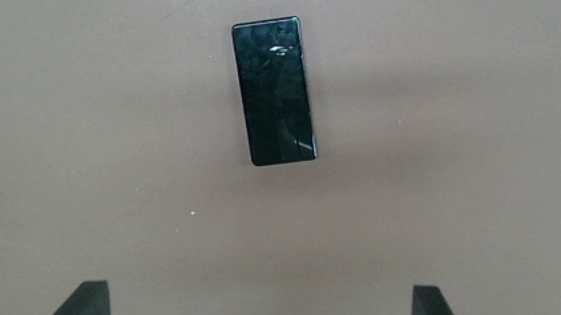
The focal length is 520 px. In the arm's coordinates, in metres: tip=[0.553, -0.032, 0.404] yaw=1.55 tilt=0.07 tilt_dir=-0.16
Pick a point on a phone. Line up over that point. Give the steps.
Phone: pixel (267, 47)
Going straight down, the gripper lands at: (289, 96)
Gap right in the picture ≈ -0.022 m
Gap up in the picture ≈ 0.054 m
Picture right, in the arm's axes = (cos(yaw), sin(yaw)) = (cos(1.55), sin(1.55)) = (0.021, 1.000)
Picture up, in the arm's axes = (-sin(yaw), cos(yaw)) = (-1.000, 0.021)
Move = gap right × picture right + gap up × picture up = -0.022 × (0.021, 1.000) + 0.054 × (-1.000, 0.021) = (-0.054, -0.021) m
Goal = tip + move = (0.553, -0.032) + (-0.054, -0.021) = (0.499, -0.053) m
Distance to move = √((-0.054)² + (-0.021)²) = 0.058 m
Already lined up (within 0.02 m)? 0.058 ≥ 0.02, so no
